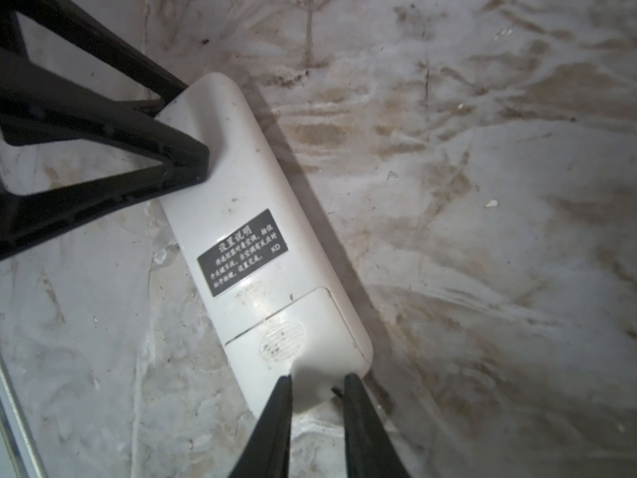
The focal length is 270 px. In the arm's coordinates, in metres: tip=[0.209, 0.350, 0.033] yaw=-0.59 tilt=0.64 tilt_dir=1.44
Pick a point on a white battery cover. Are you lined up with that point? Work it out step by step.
White battery cover: at (300, 327)
Where the gripper would land if it went straight down: (314, 389)
Gap right in the image ≈ -0.005 m
Gap up in the image ≈ 0.020 m
Image right, in the arm's axes = (cos(yaw), sin(yaw)) = (cos(-0.59), sin(-0.59)) = (0.831, -0.556)
Image up, in the arm's axes = (-sin(yaw), cos(yaw)) = (0.556, 0.831)
Move = gap right × image right + gap up × image up = -0.005 × (0.831, -0.556) + 0.020 × (0.556, 0.831) = (0.007, 0.019) m
Goal = tip + move = (0.209, 0.350) + (0.007, 0.019) = (0.216, 0.369) m
Length of the move = √(0.007² + 0.019²) = 0.02025 m
Lined up (within 0.02 m)? 0.02025 ≥ 0.02, so no
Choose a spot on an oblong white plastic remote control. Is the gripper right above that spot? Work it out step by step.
Oblong white plastic remote control: at (256, 186)
Where the gripper would land if it went straight down: (314, 389)
Gap right in the image ≈ -0.022 m
Gap up in the image ≈ 0.069 m
Image right, in the arm's axes = (cos(yaw), sin(yaw)) = (cos(-0.59), sin(-0.59)) = (0.831, -0.556)
Image up, in the arm's axes = (-sin(yaw), cos(yaw)) = (0.556, 0.831)
Move = gap right × image right + gap up × image up = -0.022 × (0.831, -0.556) + 0.069 × (0.556, 0.831) = (0.020, 0.070) m
Goal = tip + move = (0.209, 0.350) + (0.020, 0.070) = (0.229, 0.420) m
Length of the move = √(0.020² + 0.070²) = 0.073 m
Lined up (within 0.02 m)? 0.073 ≥ 0.02, so no
